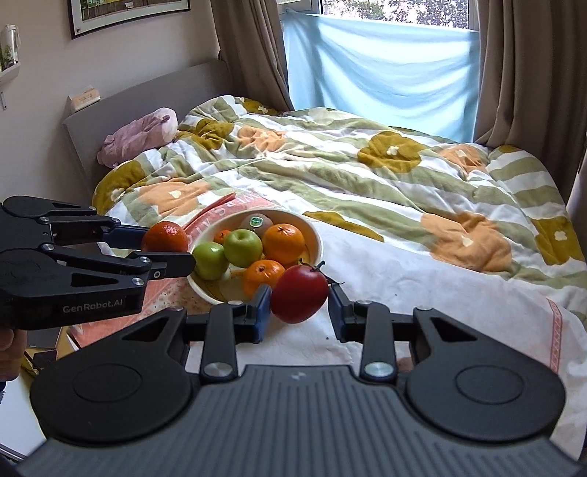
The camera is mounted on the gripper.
Camera distance of the red tomato at (x=299, y=298)? (in inches) Just the number.

5.3

Say the depth of point (x=464, y=186). (in inches) Just the number.

29.8

Determine the distance from the red tomato at (x=299, y=298) to point (x=354, y=290). (in inches) Just the number.

9.6

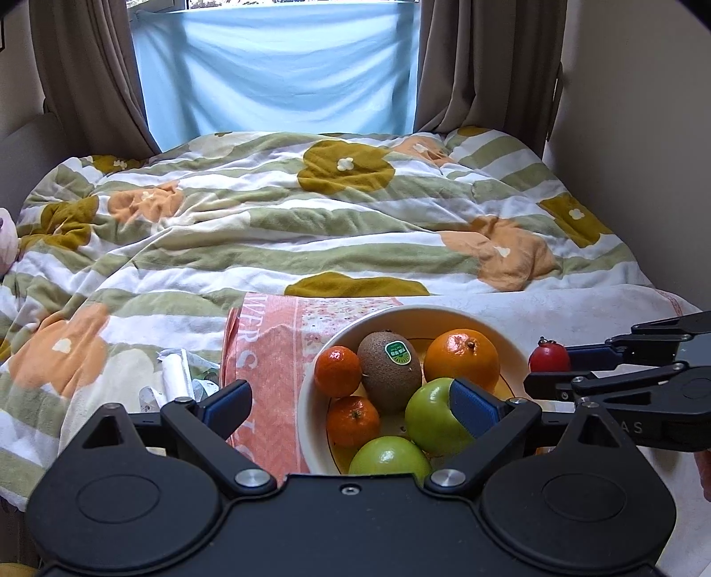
Camera distance of the orange patterned towel at (x=266, y=355)? (in inches) Just the number.

11.5

Say the depth of the kiwi at (x=389, y=371). (in inches) Just the number.

9.3

Determine the distance from the orange patterned towel at (x=266, y=355) to the large orange at (x=462, y=360). (in inches) Just the number.

6.7

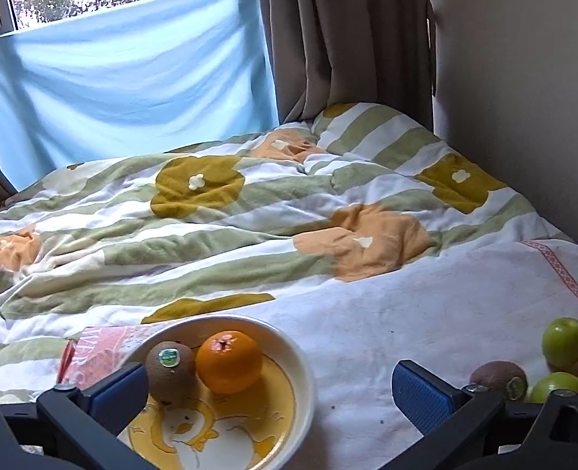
Camera distance of point (x=439, y=28)? (in inches) Just the number.

51.2

Say the depth of point (x=224, y=47). (in inches) Just the number.

56.1

Determine the distance from point (x=263, y=468) to point (x=224, y=47). (in inches) Just the number.

58.3

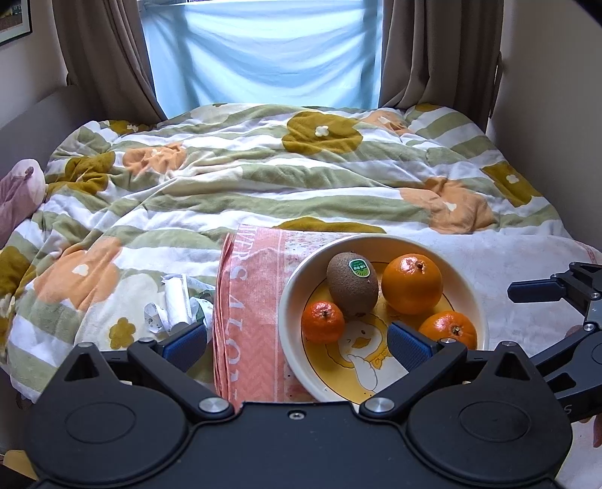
Camera distance of point (x=163, y=375)? (in inches) Just the number.

2.8

Say the depth of the folded pink towel at (x=248, y=300). (in inches) Just the number.

11.4

Determine the distance from the folded pink towel at (x=248, y=300) to point (x=261, y=329). (in inches) Just the number.

1.5

